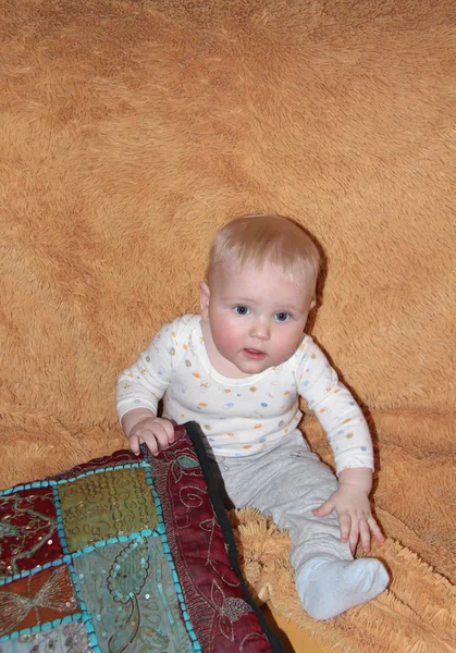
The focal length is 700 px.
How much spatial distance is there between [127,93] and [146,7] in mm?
135

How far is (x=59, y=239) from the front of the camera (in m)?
1.11

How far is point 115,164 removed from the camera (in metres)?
1.09

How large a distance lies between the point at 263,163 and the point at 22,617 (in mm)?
725

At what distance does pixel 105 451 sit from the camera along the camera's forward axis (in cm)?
121

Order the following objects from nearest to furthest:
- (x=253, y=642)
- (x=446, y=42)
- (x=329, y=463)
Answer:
(x=253, y=642)
(x=446, y=42)
(x=329, y=463)

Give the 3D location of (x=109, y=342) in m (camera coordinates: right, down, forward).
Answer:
(-0.20, 0.03, 1.18)

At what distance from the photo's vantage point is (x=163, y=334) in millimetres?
1144

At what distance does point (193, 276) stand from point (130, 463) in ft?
1.09

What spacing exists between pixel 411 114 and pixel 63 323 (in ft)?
2.12

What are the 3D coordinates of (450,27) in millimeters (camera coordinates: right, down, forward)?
(338, -454, 1061)

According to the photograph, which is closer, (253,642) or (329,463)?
(253,642)

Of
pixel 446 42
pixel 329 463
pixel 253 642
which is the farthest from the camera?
pixel 329 463

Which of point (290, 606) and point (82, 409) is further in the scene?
point (82, 409)

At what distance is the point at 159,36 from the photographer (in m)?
1.07

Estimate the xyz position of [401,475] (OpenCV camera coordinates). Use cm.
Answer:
(30, 26, 120)

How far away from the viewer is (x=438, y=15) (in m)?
1.07

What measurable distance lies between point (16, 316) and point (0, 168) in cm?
24

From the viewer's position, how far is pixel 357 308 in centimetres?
117

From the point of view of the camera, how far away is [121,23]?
1.07m

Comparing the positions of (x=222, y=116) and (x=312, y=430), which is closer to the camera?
(x=222, y=116)

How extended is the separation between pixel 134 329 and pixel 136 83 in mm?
394

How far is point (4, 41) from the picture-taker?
1.05 m
